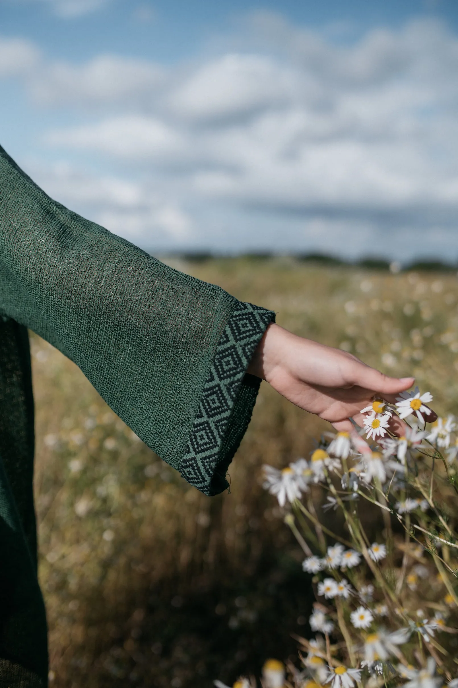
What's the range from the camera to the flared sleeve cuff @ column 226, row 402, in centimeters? ~71.0 cm
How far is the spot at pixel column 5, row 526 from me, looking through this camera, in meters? ~0.756 m
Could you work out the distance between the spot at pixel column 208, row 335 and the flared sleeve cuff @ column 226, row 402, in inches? ~2.7 in
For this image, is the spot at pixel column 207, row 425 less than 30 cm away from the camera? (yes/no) No
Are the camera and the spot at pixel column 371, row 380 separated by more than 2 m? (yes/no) No
